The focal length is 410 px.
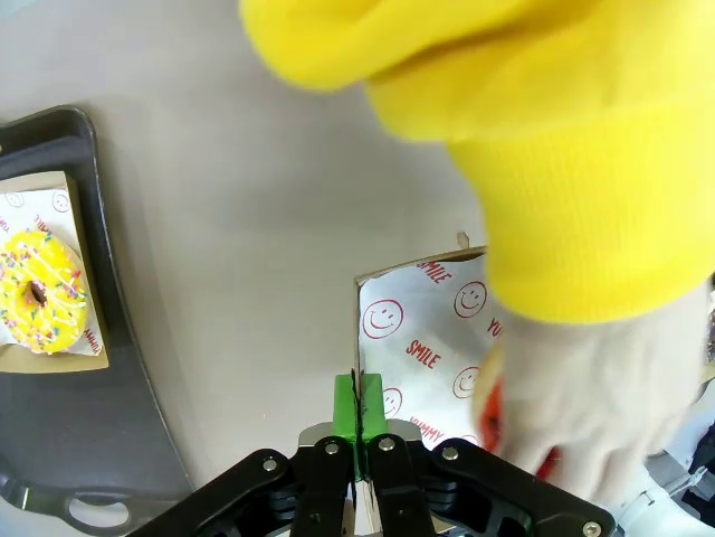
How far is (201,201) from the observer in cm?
26.5

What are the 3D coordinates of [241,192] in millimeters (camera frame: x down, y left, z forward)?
(-56, 79, 268)

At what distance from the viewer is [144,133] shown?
0.24 meters

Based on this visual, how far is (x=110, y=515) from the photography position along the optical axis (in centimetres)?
32.3

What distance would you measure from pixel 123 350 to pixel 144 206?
0.12 meters

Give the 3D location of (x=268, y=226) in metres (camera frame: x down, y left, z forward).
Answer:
(-0.033, 0.062, 0.278)

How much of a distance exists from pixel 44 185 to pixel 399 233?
26.8cm

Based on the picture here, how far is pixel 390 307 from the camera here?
0.503 ft

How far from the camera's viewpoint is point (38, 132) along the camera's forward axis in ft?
0.70

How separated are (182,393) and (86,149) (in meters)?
0.21

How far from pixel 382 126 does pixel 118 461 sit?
1.240ft

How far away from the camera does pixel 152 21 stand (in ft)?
0.72

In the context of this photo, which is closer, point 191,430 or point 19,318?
point 19,318

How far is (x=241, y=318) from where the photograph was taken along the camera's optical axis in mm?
295

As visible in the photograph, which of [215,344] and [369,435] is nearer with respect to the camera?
[369,435]

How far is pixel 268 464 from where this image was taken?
94 millimetres

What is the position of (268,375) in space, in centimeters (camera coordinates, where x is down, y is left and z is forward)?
(8.1, 7.1, 31.3)

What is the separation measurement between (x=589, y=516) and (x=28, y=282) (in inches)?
13.32

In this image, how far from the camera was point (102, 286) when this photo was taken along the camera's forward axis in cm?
26.4

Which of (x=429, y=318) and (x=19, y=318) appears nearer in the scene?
(x=429, y=318)

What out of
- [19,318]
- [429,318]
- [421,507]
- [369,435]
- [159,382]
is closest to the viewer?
[421,507]

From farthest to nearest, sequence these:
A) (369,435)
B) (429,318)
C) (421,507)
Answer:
(429,318)
(369,435)
(421,507)

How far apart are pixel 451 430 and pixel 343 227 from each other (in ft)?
0.54
